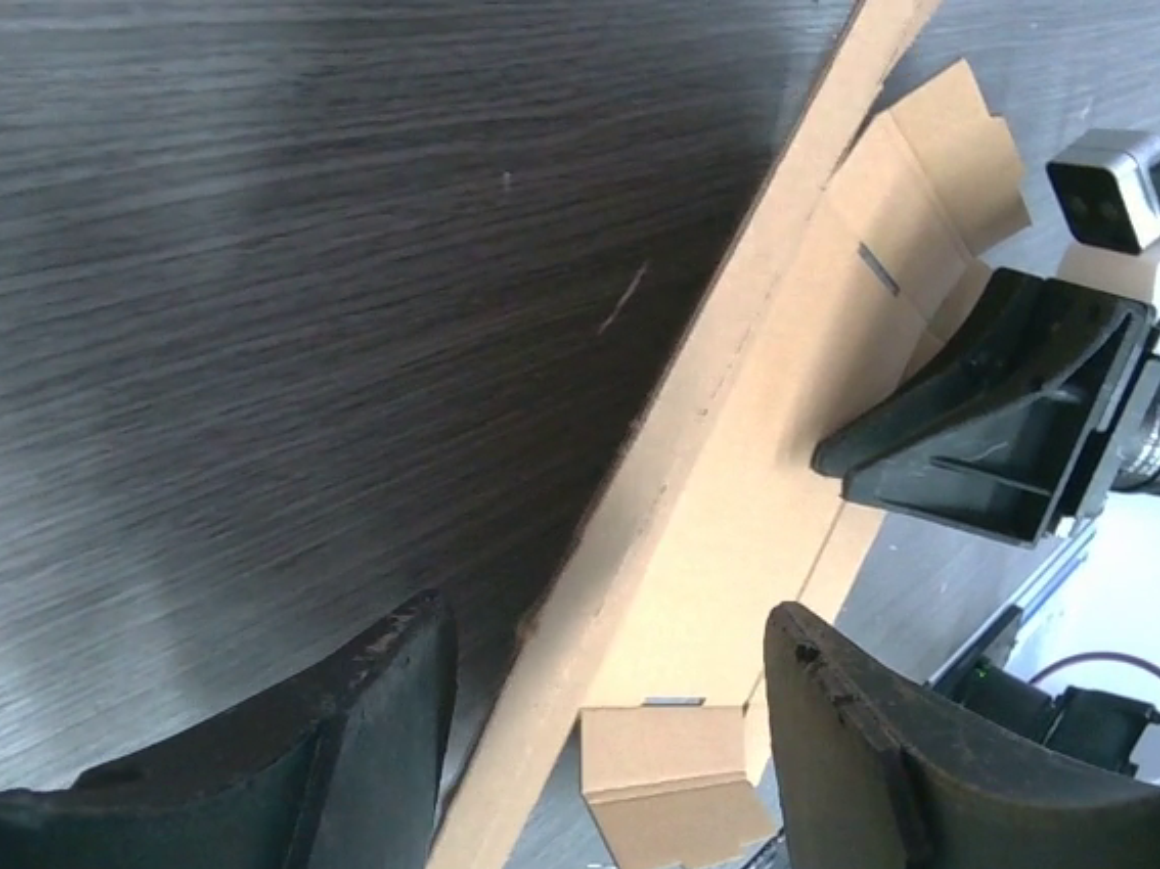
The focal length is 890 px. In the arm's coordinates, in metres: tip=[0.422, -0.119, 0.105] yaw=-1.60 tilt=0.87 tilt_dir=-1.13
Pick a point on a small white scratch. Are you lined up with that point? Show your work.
Small white scratch: pixel (647, 260)
Where the gripper would land if it went straight down: (332, 446)
Gap right in the image ~ 0.104 m
Gap up in the image ~ 0.023 m
Image right, in the arm's axes = (cos(yaw), sin(yaw)) = (cos(-1.60), sin(-1.60)) = (-0.029, -1.000)
Image up, in the arm's axes = (-sin(yaw), cos(yaw)) = (1.000, -0.029)
Move = gap right * image right + gap up * image up = 0.104 * (-0.029, -1.000) + 0.023 * (1.000, -0.029) = (0.020, -0.105) m
Target = tip + move = (0.422, -0.119) + (0.020, -0.105) = (0.442, -0.224) m
Distance to move = sqrt(0.020**2 + (-0.105)**2) = 0.107 m
Lined up (within 0.02 m)? 0.107 >= 0.02, so no
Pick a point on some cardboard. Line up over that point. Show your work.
Cardboard: pixel (719, 532)
Where the gripper would land if it went straight down: (332, 446)
Gap right in the image ~ 0.151 m
Gap up in the image ~ -0.092 m
Image right, in the arm's axes = (cos(yaw), sin(yaw)) = (cos(-1.60), sin(-1.60)) = (-0.029, -1.000)
Image up, in the arm's axes = (-sin(yaw), cos(yaw)) = (1.000, -0.029)
Move = gap right * image right + gap up * image up = 0.151 * (-0.029, -1.000) + (-0.092) * (1.000, -0.029) = (-0.096, -0.148) m
Target = tip + move = (0.422, -0.119) + (-0.096, -0.148) = (0.326, -0.267) m
Distance to move = sqrt((-0.096)**2 + (-0.148)**2) = 0.176 m
Lined up to begin with (within 0.02 m)? 0.176 >= 0.02, so no
